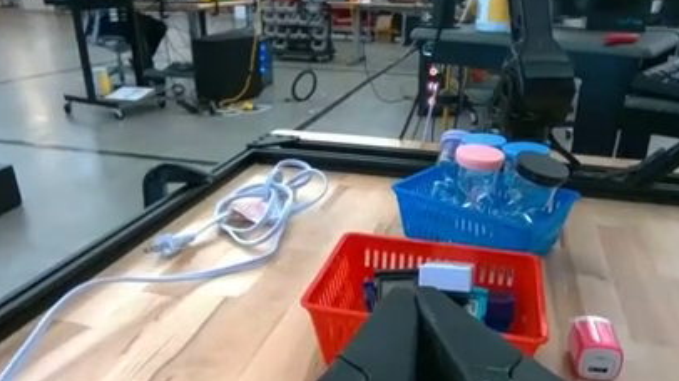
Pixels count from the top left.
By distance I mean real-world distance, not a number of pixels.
dist point 388,216 to point 94,136 - 3.82 metres
point 66,226 depth value - 2.61 metres
point 388,216 observed depth - 0.61 metres
Distance (point 102,29, point 433,279) - 4.50 metres
